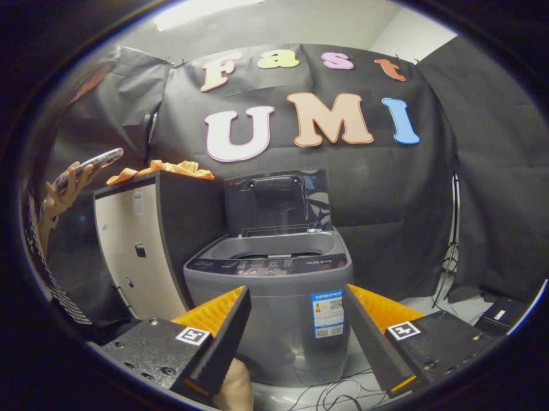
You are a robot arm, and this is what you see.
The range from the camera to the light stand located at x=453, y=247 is 749 mm.
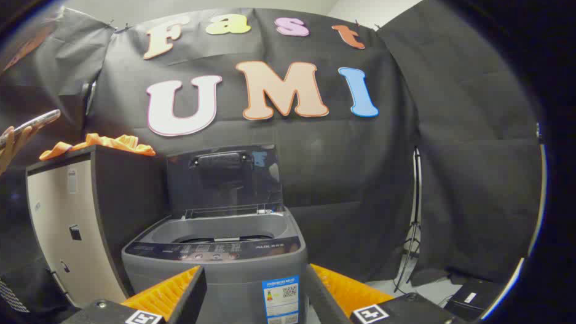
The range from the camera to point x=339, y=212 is 772 mm.
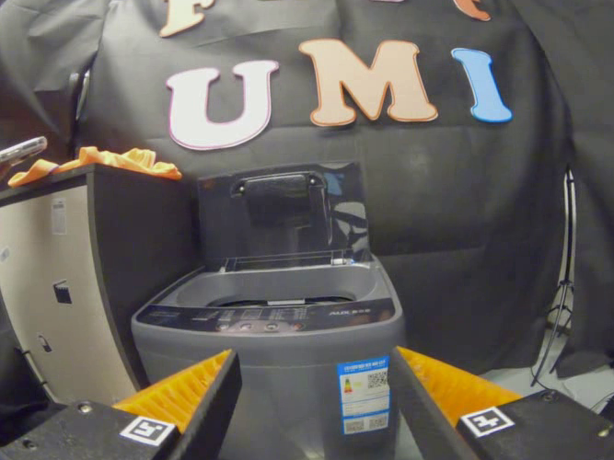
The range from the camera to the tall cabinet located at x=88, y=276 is 336 mm.
